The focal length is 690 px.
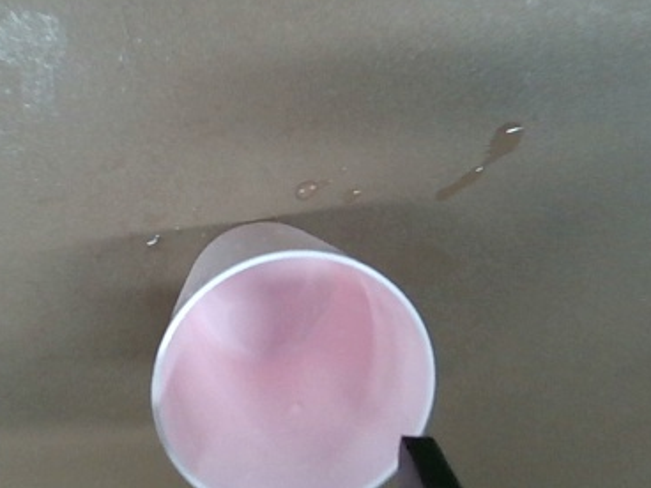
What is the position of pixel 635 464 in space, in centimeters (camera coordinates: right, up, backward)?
(13.3, -9.5, -31.7)

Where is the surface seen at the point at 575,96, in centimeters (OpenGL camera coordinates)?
(9.3, 5.6, -26.9)

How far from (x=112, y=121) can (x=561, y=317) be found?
194mm

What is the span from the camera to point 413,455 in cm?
14.4

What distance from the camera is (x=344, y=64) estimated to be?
0.248m

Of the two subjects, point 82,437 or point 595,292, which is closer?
point 82,437

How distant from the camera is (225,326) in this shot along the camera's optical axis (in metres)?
0.264

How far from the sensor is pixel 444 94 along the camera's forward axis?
0.259m

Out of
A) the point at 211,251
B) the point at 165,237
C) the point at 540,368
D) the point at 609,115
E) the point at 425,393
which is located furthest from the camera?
the point at 540,368

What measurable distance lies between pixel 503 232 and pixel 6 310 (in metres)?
0.193

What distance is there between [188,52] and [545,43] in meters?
0.132

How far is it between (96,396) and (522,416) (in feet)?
0.576

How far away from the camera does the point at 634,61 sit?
26.9cm

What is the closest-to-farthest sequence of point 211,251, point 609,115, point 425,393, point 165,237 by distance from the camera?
point 425,393
point 211,251
point 165,237
point 609,115

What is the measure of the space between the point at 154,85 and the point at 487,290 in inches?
5.98

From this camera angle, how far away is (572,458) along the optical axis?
1.019 ft

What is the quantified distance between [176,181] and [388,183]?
0.080m

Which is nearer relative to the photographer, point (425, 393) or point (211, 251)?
point (425, 393)

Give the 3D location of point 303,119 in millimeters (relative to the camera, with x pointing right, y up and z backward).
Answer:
(-9, 46, -250)

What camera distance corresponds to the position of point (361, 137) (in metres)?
0.257

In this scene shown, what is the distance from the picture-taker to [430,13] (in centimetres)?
25.0

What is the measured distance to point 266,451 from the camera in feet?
0.716

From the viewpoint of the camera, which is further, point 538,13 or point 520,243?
point 520,243
